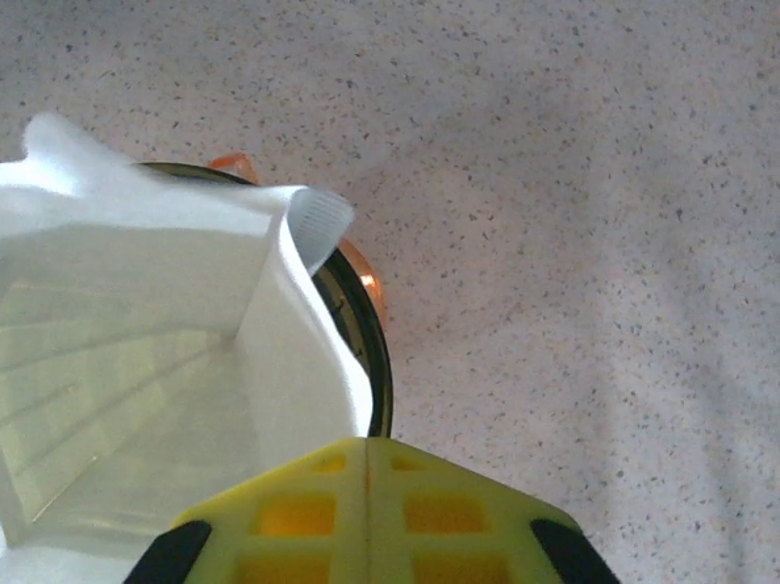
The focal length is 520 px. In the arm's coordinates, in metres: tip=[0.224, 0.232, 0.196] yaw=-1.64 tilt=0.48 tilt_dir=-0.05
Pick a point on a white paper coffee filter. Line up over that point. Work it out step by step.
White paper coffee filter: pixel (136, 347)
Going straight down, the gripper lands at: (371, 344)
Gap right in the image ≈ -0.070 m
Gap up in the image ≈ 0.014 m
Image right, in the arm's axes = (cos(yaw), sin(yaw)) = (cos(-1.64), sin(-1.64)) = (-0.069, -0.998)
Image up, in the arm's axes = (-sin(yaw), cos(yaw)) = (0.998, -0.069)
Move = gap right · image right + gap up · image up = -0.070 · (-0.069, -0.998) + 0.014 · (0.998, -0.069) = (0.019, 0.069) m
New position = tip + move = (0.224, 0.232) + (0.019, 0.069) = (0.243, 0.301) m
Length of the move = √(0.019² + 0.069²) = 0.072 m
Lined up already (within 0.02 m)? 0.072 ≥ 0.02, so no
